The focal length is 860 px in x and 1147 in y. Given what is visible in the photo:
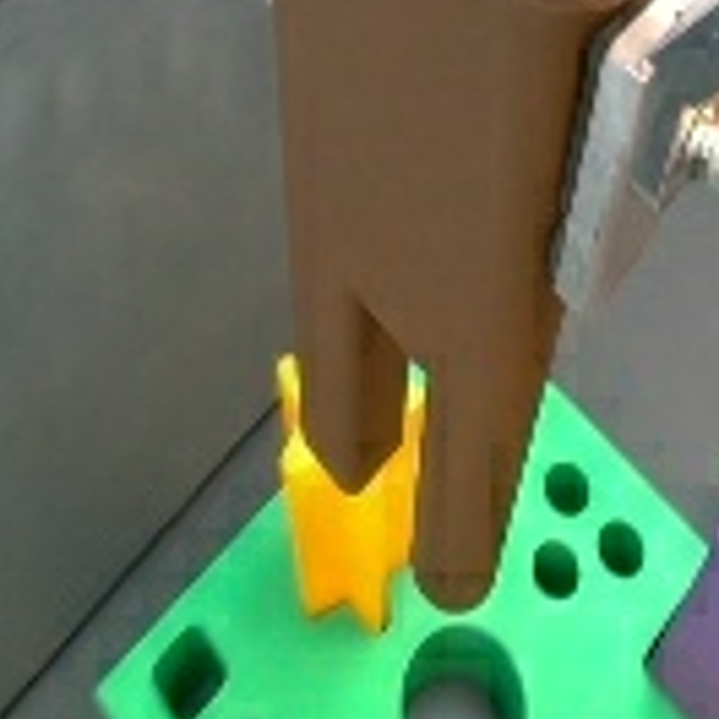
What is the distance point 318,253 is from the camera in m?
0.190

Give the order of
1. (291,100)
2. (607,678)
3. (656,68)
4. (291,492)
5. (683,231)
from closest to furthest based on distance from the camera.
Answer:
(656,68) → (291,100) → (291,492) → (607,678) → (683,231)

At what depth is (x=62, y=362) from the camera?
16.41 inches

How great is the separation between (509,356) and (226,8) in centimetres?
34.2

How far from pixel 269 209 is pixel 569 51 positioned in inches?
14.60

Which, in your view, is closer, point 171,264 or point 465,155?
point 465,155

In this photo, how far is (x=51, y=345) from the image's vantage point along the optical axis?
0.414 metres

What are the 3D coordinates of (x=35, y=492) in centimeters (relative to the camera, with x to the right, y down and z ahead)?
(-15.4, 4.7, 41.4)

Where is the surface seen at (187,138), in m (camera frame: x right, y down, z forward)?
(-0.089, -0.087, 0.444)

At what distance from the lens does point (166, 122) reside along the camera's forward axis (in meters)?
0.438

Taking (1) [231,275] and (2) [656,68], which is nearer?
(2) [656,68]

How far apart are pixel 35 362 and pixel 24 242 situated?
0.043 meters

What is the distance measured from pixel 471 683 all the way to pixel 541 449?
9.0 cm

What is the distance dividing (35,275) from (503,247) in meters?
0.325

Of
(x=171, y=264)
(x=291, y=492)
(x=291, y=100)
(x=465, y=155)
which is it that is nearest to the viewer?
(x=465, y=155)

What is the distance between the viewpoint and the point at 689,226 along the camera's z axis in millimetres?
535

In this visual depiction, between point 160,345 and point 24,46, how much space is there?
0.127 metres

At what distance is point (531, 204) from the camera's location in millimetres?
129

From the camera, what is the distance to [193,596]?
38.9 cm

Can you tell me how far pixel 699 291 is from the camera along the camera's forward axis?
0.514 metres

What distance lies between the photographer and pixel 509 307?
14.6 cm

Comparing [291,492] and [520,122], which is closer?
[520,122]

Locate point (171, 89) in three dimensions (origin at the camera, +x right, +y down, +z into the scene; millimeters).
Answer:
(-97, -105, 438)
